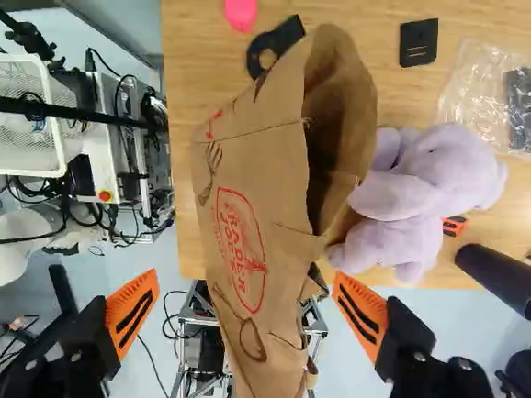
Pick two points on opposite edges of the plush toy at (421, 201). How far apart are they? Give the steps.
True span ≈ 23.5 cm
Opposite edges: (394, 266), (455, 124)
Apparent span = √((455 - 394)² + (266 - 124)²) = 155 px
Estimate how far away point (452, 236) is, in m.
0.491
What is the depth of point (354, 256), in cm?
43.4
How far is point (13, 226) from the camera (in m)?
0.517
